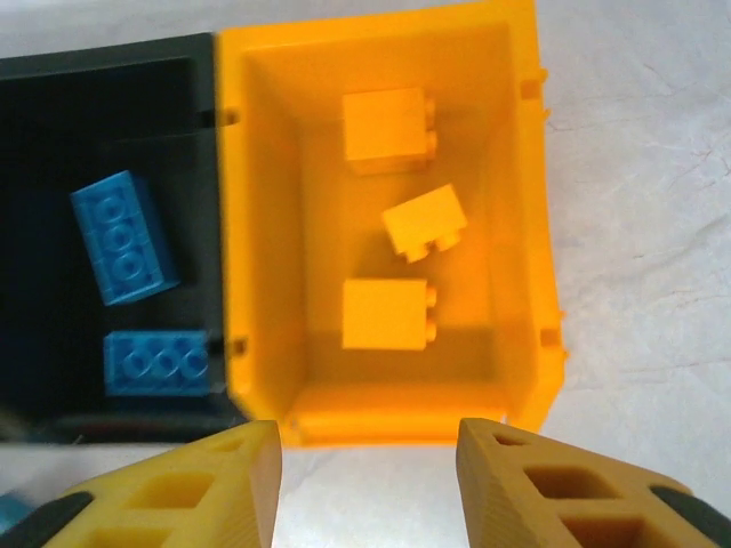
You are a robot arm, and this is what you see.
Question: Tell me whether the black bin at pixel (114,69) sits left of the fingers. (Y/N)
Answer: Y.

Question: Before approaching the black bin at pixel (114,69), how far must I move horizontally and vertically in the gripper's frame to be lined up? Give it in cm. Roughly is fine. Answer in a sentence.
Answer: In the gripper frame, pointing the fingers straight at the black bin at pixel (114,69) calls for a shift of 10 centimeters to the left and 7 centimeters up.

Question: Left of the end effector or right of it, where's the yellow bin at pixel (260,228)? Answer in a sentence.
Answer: Relative to the gripper, the yellow bin at pixel (260,228) is on the left.

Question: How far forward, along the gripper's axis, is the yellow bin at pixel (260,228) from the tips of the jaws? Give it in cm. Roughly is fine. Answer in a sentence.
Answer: Along where the gripper points, the separation between its tips and the yellow bin at pixel (260,228) is 10 centimeters.

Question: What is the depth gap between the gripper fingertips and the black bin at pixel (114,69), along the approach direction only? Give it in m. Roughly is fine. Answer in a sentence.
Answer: The remaining forward travel before the fingers are even with the black bin at pixel (114,69) is 0.13 meters.

